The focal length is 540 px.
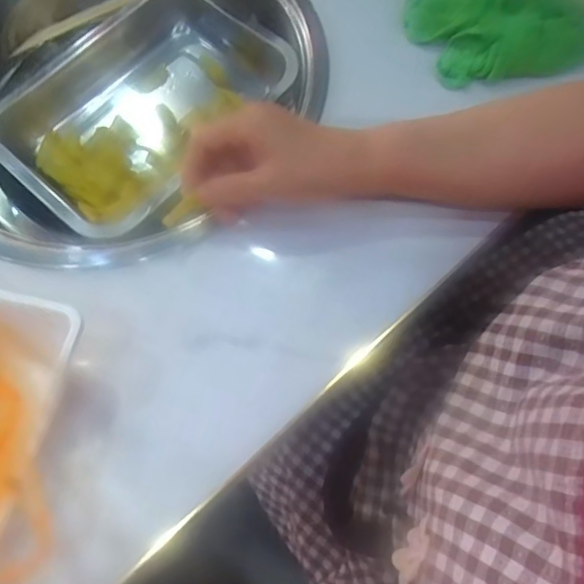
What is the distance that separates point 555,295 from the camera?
13.26 inches

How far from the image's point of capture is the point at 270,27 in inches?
20.67

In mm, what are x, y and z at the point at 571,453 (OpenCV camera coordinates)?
(124, 72, 242)

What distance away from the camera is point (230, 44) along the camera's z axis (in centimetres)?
54.5

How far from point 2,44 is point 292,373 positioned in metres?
0.515

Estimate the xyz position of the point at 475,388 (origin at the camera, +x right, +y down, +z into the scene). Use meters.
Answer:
(0.122, 0.065, 0.362)

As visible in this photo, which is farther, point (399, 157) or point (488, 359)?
point (399, 157)

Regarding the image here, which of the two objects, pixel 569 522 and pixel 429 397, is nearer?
pixel 569 522

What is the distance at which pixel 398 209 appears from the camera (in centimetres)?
43.4

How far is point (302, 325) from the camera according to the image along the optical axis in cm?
41.0

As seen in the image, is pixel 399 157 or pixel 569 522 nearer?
pixel 569 522

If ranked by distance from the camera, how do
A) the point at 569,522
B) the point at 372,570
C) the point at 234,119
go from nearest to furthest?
the point at 569,522
the point at 234,119
the point at 372,570

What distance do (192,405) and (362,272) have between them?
16.3 cm

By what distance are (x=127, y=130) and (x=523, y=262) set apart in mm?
463

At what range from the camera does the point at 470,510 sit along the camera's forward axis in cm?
29.2

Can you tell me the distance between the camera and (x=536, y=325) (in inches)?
12.93

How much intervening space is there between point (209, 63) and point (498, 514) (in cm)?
49.7

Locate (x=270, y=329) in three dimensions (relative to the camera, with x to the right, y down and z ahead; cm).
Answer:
(-1.6, 2.8, 40.9)

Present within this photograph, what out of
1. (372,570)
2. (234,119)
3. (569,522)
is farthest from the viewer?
(372,570)

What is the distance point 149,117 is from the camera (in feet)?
1.792

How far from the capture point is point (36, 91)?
1.713 ft

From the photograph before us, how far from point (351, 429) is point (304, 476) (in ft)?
0.226

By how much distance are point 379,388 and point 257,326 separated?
0.831 feet
